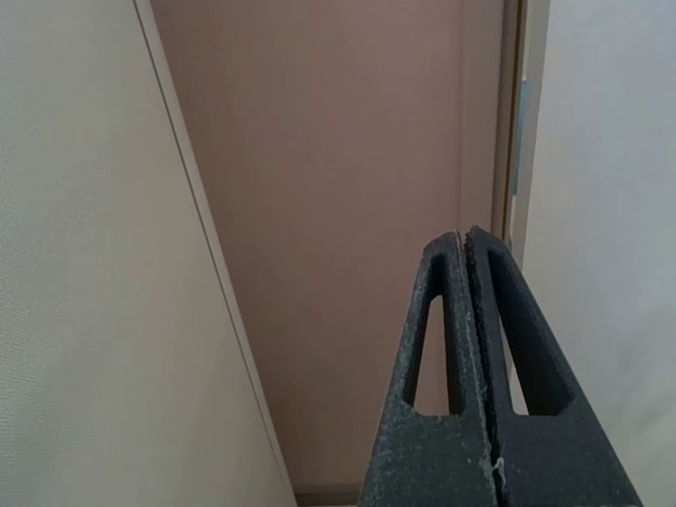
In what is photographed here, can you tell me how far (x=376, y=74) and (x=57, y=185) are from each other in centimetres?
31.5

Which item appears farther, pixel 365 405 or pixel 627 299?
pixel 365 405

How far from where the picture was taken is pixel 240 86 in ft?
1.77

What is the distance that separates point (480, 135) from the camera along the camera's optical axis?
52.4 cm

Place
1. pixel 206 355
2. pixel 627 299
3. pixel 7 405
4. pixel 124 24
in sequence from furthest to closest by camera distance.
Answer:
1. pixel 627 299
2. pixel 206 355
3. pixel 124 24
4. pixel 7 405

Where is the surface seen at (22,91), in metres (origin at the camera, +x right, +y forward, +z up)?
(-0.146, 0.279, 0.076)

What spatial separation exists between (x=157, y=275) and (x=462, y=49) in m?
0.33

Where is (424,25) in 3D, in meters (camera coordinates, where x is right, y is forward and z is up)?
(0.078, 0.493, 0.207)

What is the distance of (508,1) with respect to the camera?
0.44 m

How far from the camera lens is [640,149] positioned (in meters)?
0.47

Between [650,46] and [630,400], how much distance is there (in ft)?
1.49

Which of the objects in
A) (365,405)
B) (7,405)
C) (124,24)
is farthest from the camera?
(365,405)

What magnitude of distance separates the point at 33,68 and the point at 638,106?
1.442ft

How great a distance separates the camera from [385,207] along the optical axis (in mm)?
597

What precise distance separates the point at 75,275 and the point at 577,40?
39.6 centimetres

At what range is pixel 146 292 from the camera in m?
0.38

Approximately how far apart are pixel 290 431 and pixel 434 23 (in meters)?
0.59

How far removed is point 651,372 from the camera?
0.63 meters

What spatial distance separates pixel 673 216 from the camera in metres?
0.51

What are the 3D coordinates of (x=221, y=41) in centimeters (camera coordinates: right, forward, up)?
(-10.3, 51.7, 19.2)

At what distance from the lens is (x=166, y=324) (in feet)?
1.33

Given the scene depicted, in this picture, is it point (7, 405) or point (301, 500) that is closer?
point (7, 405)
